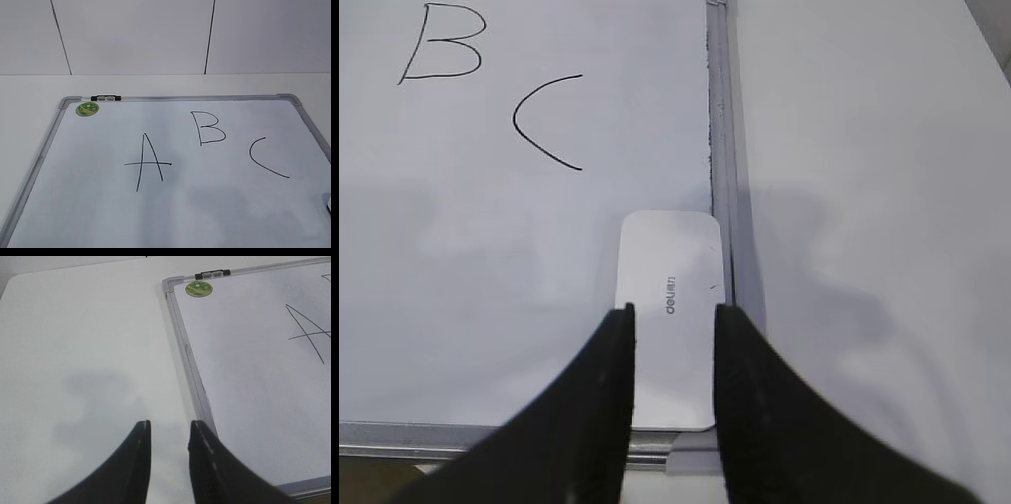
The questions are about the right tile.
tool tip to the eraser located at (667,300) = 16.4 centimetres
